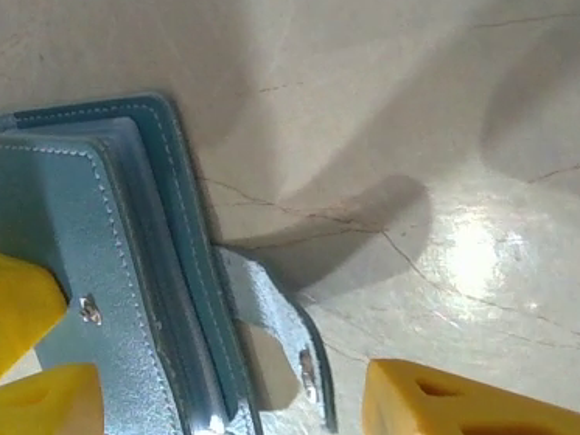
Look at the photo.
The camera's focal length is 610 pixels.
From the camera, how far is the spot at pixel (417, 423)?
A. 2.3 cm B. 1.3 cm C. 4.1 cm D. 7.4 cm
D.
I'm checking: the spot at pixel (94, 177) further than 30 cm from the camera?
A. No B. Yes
A.
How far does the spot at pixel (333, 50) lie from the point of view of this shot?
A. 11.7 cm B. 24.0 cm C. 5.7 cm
A.
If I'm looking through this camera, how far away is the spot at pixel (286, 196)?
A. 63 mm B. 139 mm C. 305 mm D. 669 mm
B.
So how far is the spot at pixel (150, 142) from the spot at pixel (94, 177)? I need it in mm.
16 mm
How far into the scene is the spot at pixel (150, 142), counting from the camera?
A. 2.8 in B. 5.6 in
B.
